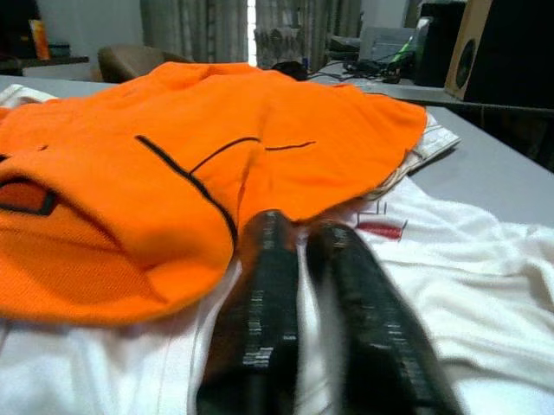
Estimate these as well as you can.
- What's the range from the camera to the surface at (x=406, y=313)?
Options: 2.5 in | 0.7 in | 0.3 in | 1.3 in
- 2.5 in
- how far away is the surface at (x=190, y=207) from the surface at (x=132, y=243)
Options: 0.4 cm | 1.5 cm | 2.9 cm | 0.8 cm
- 2.9 cm
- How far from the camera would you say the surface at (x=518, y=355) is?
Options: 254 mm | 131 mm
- 131 mm
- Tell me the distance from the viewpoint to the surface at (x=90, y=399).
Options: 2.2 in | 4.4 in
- 4.4 in
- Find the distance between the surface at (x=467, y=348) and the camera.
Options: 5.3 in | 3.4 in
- 5.3 in
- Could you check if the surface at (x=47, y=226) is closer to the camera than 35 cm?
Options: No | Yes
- Yes
